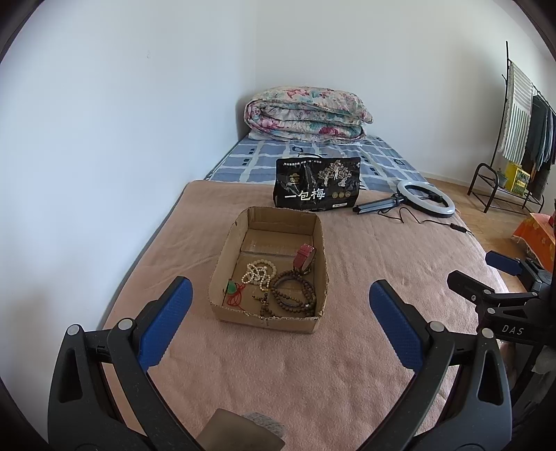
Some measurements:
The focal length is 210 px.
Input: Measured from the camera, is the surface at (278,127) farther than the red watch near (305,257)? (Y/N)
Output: Y
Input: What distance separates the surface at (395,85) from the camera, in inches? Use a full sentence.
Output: In this image, the depth of the surface at (395,85) is roughly 51.0 inches.
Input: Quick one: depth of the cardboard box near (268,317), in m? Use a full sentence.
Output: The depth of the cardboard box near (268,317) is 0.265 meters.
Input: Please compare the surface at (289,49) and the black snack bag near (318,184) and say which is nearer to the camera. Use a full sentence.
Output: Between the surface at (289,49) and the black snack bag near (318,184), the one closer to the camera is the black snack bag near (318,184).
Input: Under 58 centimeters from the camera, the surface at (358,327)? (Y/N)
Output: Y
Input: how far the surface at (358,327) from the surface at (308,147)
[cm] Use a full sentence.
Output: Going straight from the surface at (358,327) to the surface at (308,147) covers 98.3 centimeters.
